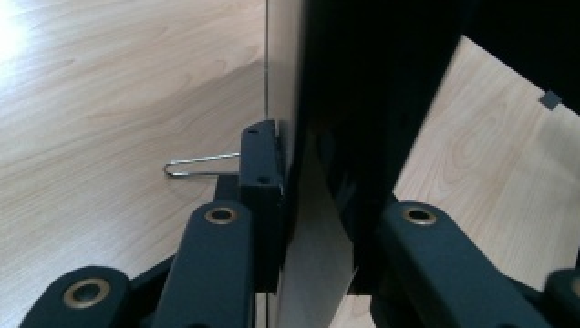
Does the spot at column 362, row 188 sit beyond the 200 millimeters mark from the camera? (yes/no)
no
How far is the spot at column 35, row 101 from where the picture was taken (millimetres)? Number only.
266
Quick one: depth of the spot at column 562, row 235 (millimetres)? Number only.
393
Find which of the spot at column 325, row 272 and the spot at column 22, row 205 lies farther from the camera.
spot at column 22, row 205
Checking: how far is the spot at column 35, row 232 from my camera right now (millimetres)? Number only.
217
